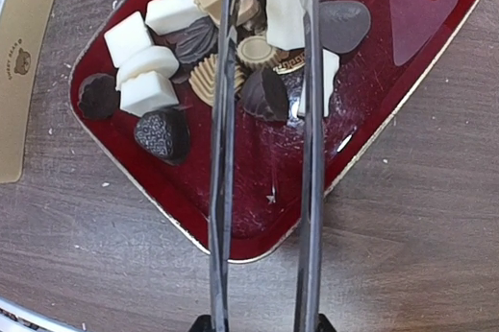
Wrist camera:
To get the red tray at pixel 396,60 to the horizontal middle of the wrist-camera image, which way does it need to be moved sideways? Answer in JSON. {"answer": "left"}
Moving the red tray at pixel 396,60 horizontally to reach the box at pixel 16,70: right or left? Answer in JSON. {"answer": "left"}
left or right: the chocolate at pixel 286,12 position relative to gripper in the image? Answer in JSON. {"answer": "right"}
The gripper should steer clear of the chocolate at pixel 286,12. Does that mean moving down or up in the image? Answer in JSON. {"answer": "down"}
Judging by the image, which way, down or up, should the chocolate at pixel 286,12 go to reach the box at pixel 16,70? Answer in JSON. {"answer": "down"}
